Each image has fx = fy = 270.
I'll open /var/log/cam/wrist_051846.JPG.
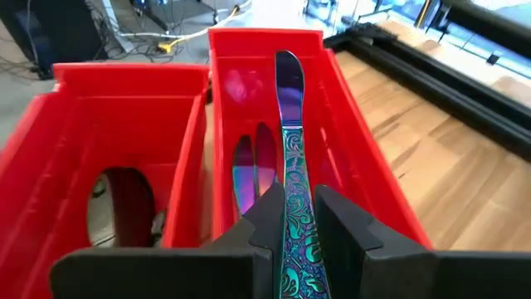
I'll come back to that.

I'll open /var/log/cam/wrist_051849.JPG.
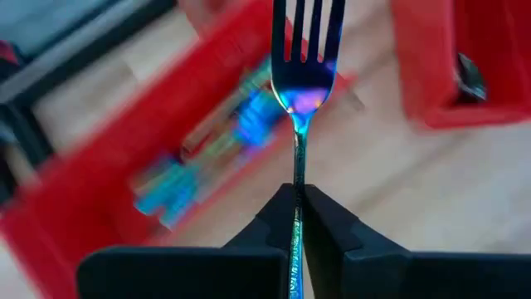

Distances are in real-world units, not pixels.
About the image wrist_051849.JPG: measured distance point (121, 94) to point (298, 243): 0.314 m
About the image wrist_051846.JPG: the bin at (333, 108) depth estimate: 0.216 m
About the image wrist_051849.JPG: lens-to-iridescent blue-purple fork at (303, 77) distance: 0.104 m
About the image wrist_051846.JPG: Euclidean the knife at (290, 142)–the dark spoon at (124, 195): 0.134 m
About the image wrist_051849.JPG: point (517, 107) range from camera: 0.237 m
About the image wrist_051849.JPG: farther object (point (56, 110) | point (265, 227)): Point (56, 110)
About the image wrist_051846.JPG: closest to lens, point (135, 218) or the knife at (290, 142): The knife at (290, 142)
